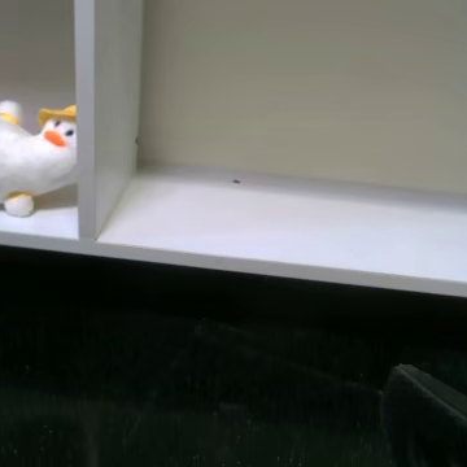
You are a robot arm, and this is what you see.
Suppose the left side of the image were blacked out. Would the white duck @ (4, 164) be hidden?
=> yes
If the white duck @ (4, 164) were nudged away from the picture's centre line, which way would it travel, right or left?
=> left
